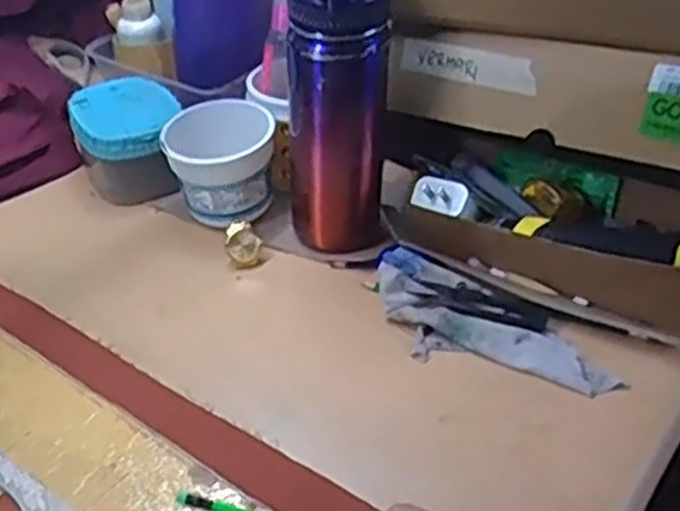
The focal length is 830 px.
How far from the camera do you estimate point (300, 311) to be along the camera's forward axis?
615 mm

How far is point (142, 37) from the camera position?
31.16 inches

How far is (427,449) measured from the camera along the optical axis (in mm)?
519

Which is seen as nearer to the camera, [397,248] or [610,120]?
[610,120]

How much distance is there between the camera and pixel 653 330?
598 millimetres

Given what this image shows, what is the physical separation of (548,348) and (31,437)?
1.158 feet

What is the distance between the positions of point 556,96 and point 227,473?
1.134 feet

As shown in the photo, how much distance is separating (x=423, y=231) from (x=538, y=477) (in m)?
0.24

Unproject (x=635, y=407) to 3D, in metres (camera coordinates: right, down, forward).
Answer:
(0.187, 0.097, 0.543)

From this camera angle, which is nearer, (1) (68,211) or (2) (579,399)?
(2) (579,399)

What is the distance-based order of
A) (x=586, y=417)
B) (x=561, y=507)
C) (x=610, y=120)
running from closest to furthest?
(x=561, y=507) < (x=586, y=417) < (x=610, y=120)

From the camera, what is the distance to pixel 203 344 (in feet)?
1.92

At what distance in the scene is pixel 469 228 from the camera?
63.6 cm

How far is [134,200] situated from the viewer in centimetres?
72.6

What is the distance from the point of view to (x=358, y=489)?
19.58 inches

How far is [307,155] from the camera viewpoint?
63.7cm

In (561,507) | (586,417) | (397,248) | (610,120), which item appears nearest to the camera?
(561,507)

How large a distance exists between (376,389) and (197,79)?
0.38 meters

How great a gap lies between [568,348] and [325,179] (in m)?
0.22

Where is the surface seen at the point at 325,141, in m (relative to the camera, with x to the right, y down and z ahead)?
(-0.011, -0.085, 0.624)

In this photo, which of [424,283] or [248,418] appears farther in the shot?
[424,283]

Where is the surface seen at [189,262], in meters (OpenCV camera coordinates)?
(-0.121, 0.006, 0.658)

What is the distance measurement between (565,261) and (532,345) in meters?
0.07
